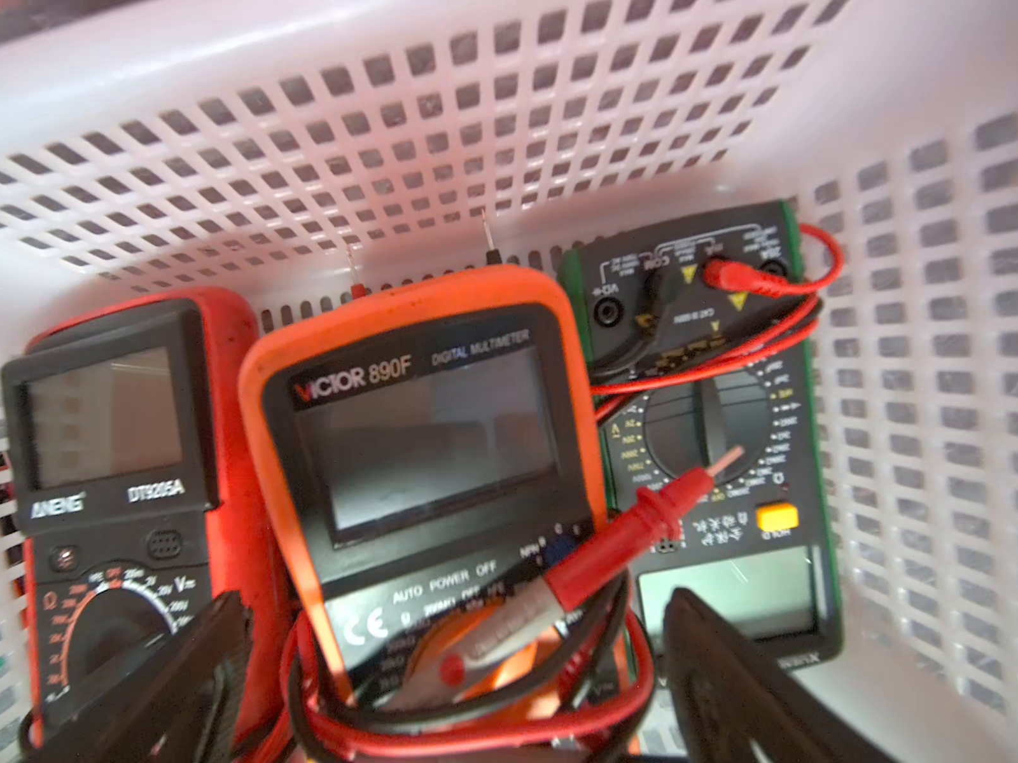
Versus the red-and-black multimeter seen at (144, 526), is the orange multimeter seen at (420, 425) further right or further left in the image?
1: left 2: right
2
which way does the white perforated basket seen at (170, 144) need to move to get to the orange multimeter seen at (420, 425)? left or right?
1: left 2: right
2
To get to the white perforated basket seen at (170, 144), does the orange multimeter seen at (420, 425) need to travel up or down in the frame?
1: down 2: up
2
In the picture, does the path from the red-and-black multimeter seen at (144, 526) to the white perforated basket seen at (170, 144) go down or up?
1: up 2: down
1
